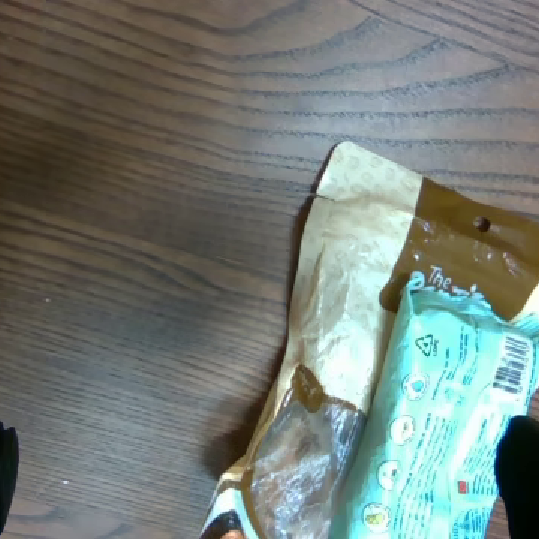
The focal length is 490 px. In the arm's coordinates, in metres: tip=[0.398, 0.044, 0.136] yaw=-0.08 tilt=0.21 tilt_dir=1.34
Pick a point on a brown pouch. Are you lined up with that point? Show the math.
Brown pouch: at (399, 232)
Spot straight below the gripper: (229, 267)
Gap right in the picture ≈ 0.074 m
Gap up in the picture ≈ 0.020 m
Picture right, in the arm's axes = (cos(yaw), sin(yaw)) = (cos(-0.08), sin(-0.08)) = (0.997, -0.080)
Picture up, in the arm's axes = (-sin(yaw), cos(yaw)) = (0.080, 0.997)
Move = gap right × picture right + gap up × picture up = 0.074 × (0.997, -0.080) + 0.020 × (0.080, 0.997) = (0.075, 0.014) m
Target = tip + move = (0.398, 0.044) + (0.075, 0.014) = (0.473, 0.058) m
Length of the move = √(0.075² + 0.014²) = 0.076 m
Lined up (within 0.02 m)? 0.076 ≥ 0.02, so no
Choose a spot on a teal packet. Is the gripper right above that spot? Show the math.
Teal packet: at (463, 366)
Spot straight below the gripper: (229, 267)
Gap right in the picture ≈ 0.098 m
Gap up in the picture ≈ -0.032 m
Picture right, in the arm's axes = (cos(yaw), sin(yaw)) = (cos(-0.08), sin(-0.08)) = (0.997, -0.080)
Picture up, in the arm's axes = (-sin(yaw), cos(yaw)) = (0.080, 0.997)
Move = gap right × picture right + gap up × picture up = 0.098 × (0.997, -0.080) + (-0.032) × (0.080, 0.997) = (0.095, -0.040) m
Target = tip + move = (0.398, 0.044) + (0.095, -0.040) = (0.493, 0.004) m
Length of the move = √(0.095² + (-0.040)²) = 0.103 m
Lined up (within 0.02 m)? 0.103 ≥ 0.02, so no
